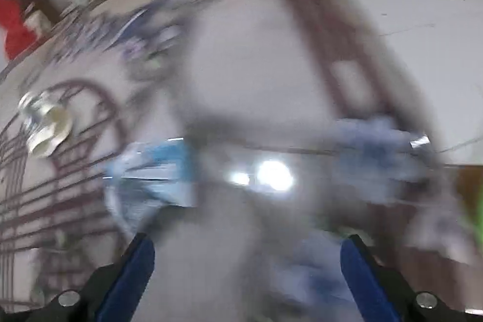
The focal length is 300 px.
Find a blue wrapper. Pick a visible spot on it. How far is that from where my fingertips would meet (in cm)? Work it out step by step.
Where the fingertips would meet: at (248, 245), depth: about 12.9 cm
Blue wrapper: at (154, 175), depth: about 20.5 cm
Forward = object depth - fingertip depth = 20.5 - 12.9 = 7.6 cm
Right of the fingertips: about -6.6 cm
Down from the fingertips: about -2.7 cm
Distance = sqrt(forward^2 + right^2 + down^2) = sqrt(7.6^2 + (-6.6)^2 + (-2.7)^2) = 10.4 cm
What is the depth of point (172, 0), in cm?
36.6
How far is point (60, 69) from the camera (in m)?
0.402
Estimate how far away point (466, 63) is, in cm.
95.8
